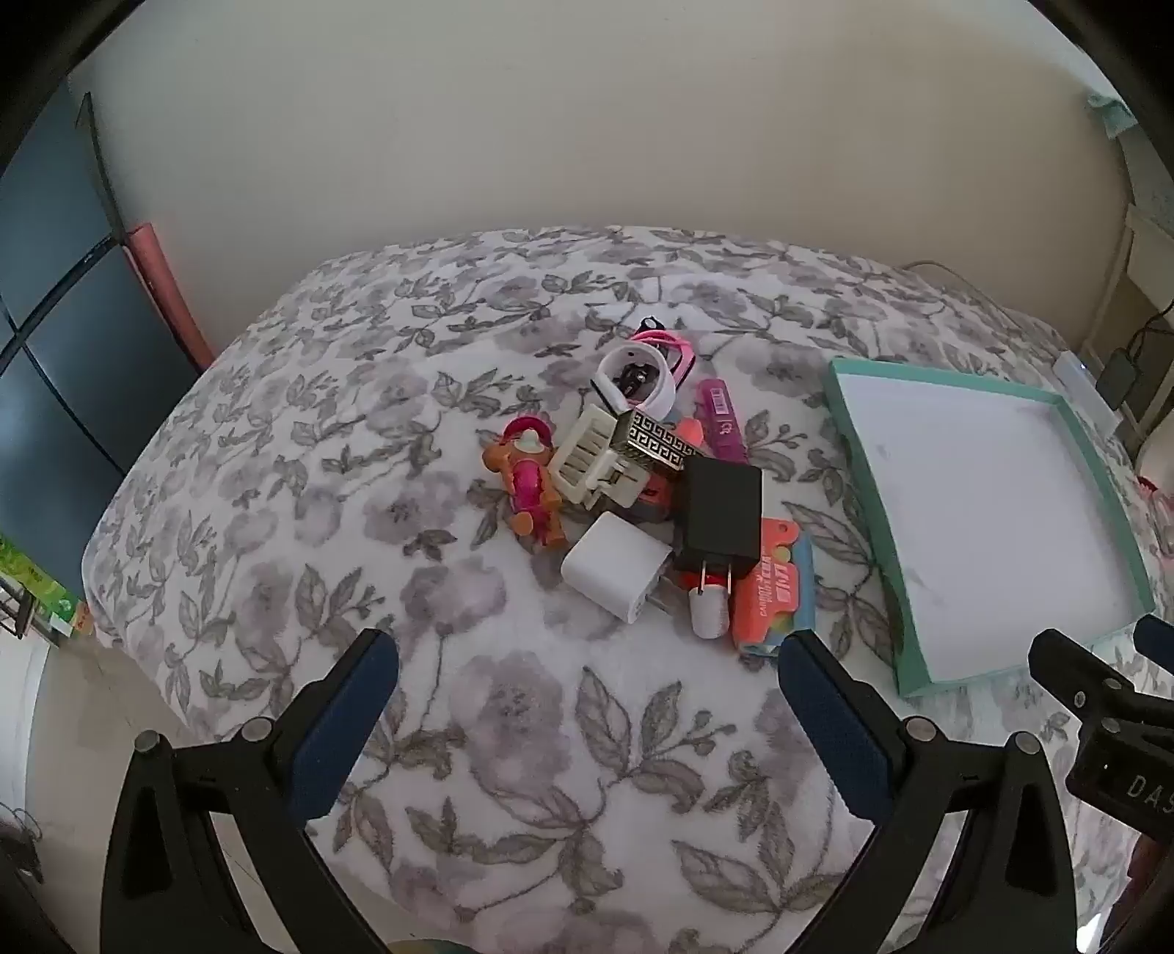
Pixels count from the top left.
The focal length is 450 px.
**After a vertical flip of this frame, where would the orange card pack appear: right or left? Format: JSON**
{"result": "right"}

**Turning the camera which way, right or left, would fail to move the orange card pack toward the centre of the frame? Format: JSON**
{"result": "left"}

